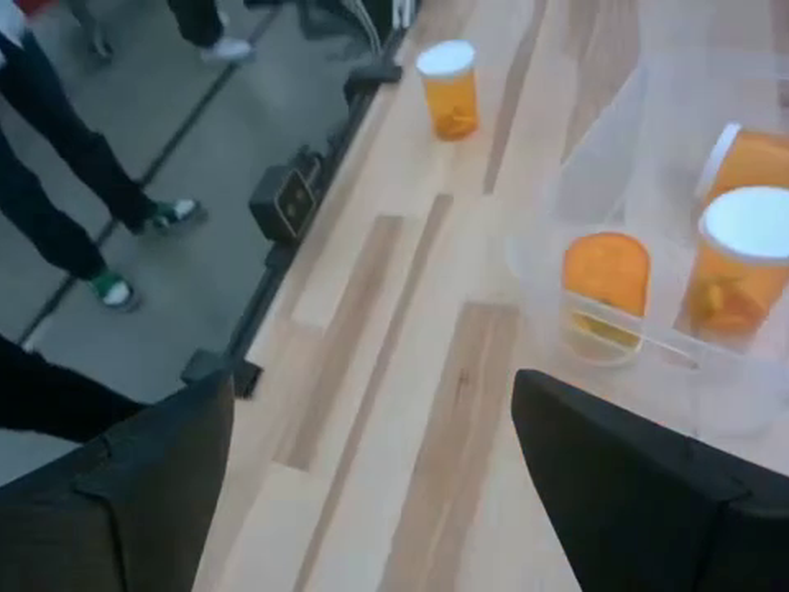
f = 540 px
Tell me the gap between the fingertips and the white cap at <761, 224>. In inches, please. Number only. 9.3
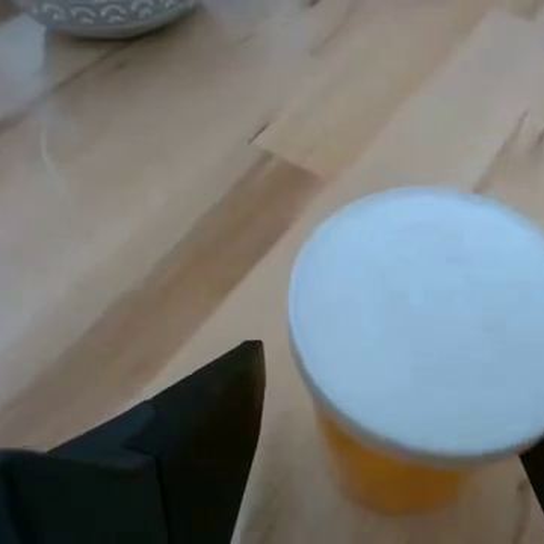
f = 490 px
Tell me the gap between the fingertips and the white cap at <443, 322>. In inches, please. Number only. 1.5
